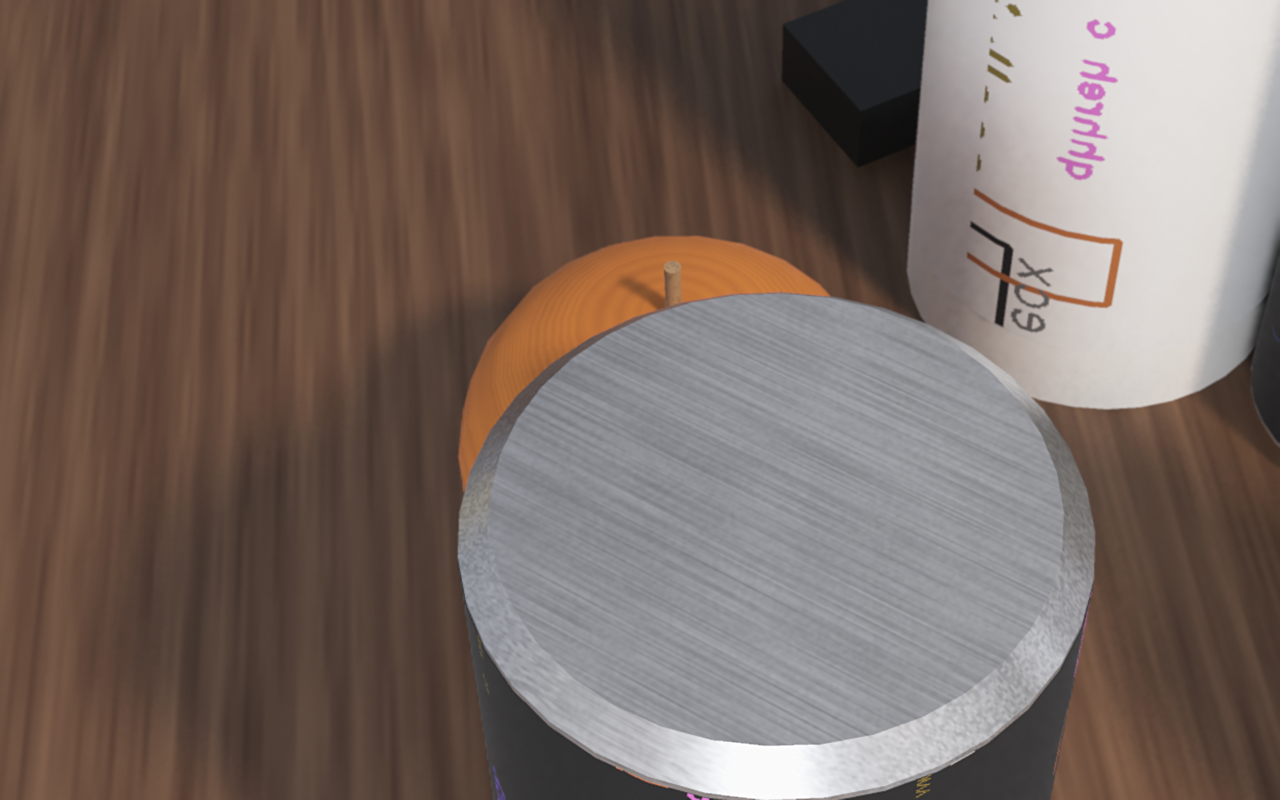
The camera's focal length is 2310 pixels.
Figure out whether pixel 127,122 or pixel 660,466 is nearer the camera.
pixel 660,466
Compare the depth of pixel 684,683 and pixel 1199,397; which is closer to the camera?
pixel 684,683
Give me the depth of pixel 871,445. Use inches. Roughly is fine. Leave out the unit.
11
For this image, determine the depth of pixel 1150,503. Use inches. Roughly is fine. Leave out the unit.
16
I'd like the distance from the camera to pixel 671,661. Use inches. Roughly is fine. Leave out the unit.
10
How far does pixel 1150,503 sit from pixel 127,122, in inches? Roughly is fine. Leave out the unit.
9
